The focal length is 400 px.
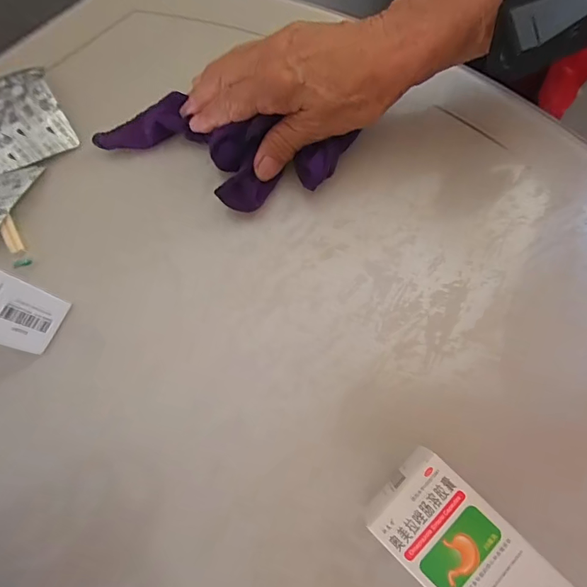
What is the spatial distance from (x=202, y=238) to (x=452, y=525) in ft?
0.83

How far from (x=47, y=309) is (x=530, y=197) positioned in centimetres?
34.5

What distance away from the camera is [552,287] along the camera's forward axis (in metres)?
0.27

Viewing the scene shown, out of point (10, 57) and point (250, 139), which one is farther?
point (10, 57)

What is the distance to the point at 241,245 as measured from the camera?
0.31 m

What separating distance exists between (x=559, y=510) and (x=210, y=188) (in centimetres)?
32.5

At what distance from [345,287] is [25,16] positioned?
51.9 centimetres

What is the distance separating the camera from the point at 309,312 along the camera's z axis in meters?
0.28

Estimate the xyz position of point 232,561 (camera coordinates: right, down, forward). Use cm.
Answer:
(-3.7, 16.7, 23.6)

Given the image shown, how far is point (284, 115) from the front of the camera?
0.29 meters

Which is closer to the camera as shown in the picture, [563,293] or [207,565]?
[207,565]

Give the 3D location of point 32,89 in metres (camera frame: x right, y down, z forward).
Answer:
(-0.192, -0.150, 0.352)

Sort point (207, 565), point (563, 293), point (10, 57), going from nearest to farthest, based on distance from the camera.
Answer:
point (207, 565) < point (563, 293) < point (10, 57)

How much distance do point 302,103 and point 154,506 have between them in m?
0.27

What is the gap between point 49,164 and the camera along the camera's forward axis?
1.136 feet

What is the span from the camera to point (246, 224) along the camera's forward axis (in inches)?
12.31

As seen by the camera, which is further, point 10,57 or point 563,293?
point 10,57

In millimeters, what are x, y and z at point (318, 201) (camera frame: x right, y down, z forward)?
(21, -66, 308)

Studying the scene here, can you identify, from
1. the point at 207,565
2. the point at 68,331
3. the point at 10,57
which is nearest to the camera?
the point at 207,565

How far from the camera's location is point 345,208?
305 millimetres

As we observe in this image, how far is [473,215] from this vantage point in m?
0.29

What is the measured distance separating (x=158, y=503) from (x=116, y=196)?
0.741 feet

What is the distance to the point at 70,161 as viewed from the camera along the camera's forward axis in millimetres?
346
